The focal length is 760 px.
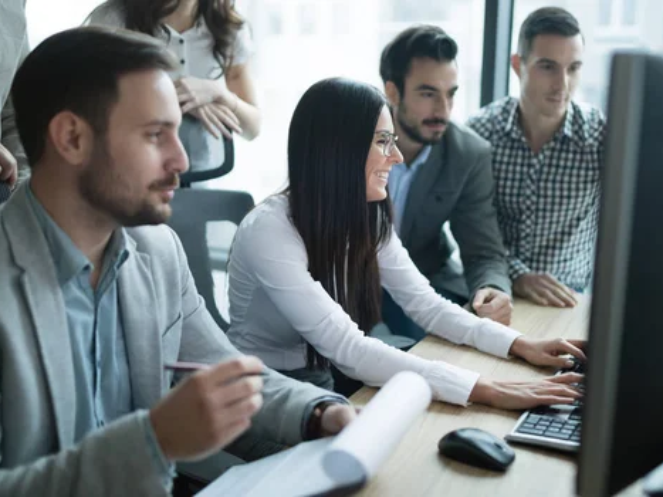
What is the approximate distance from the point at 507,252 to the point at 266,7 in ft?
4.99

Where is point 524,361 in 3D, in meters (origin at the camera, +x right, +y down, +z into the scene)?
(0.37, 0.22, 1.46)

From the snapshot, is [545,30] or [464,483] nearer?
[464,483]

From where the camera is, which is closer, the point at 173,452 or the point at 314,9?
the point at 173,452

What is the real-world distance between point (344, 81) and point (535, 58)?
961 mm

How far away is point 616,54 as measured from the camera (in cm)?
59

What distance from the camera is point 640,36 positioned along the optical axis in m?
2.26

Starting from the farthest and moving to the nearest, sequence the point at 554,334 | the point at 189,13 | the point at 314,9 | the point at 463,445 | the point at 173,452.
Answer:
the point at 314,9 → the point at 189,13 → the point at 554,334 → the point at 463,445 → the point at 173,452

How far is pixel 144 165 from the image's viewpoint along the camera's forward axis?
102 centimetres

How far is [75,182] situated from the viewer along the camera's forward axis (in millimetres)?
1016

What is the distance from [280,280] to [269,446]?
13.5 inches

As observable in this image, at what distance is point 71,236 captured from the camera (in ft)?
3.38

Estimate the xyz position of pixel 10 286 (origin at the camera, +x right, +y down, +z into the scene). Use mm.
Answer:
(-382, 45, 925)

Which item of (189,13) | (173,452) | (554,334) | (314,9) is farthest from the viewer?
(314,9)

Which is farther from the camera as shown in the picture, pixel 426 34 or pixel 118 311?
pixel 426 34

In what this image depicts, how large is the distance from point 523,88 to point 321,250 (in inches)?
43.2

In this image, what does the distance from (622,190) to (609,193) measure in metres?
0.01

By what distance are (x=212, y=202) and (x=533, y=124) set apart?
1090 mm

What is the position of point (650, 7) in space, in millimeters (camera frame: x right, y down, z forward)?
(934, -704, 2196)

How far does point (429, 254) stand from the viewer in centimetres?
232

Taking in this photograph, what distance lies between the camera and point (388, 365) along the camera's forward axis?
4.40 ft

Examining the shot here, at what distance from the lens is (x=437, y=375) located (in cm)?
126

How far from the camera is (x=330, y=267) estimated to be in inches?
61.8
